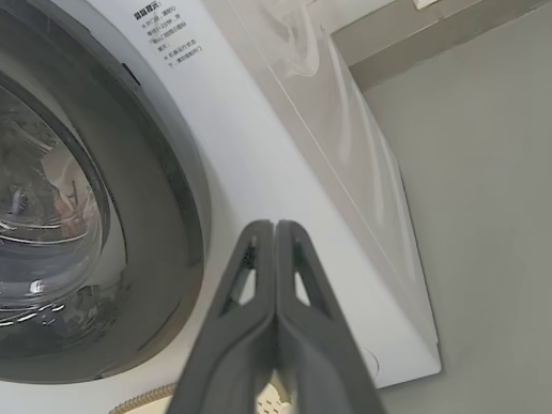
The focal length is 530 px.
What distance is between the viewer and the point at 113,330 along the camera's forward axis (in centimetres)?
46.8

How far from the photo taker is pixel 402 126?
3.195ft

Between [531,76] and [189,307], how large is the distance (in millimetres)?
726

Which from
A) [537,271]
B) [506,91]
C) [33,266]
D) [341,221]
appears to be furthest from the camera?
[506,91]

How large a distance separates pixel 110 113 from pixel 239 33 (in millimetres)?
109

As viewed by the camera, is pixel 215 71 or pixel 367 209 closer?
pixel 215 71

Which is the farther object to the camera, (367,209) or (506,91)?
(506,91)

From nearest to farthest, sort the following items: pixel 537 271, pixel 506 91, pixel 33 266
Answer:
1. pixel 33 266
2. pixel 537 271
3. pixel 506 91

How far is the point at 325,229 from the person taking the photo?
447 mm

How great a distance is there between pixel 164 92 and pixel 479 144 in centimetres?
60.7

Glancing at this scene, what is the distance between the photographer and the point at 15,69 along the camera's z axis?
1.097 ft

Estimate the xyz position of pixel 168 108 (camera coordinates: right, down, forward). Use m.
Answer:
(-0.077, -0.071, 0.370)

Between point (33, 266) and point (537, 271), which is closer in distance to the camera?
point (33, 266)

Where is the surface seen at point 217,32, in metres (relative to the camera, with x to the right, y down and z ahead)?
(-0.039, -0.119, 0.347)

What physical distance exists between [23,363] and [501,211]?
0.598 meters

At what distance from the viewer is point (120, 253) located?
42.6 centimetres

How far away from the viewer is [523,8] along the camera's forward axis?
101.7cm

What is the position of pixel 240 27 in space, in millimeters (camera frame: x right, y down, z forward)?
(-26, -133, 376)

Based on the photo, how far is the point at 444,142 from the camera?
2.872ft

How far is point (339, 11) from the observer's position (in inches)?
45.04

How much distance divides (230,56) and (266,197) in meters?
0.124

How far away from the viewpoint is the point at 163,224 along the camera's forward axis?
0.393 m

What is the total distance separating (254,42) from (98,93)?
0.425 ft
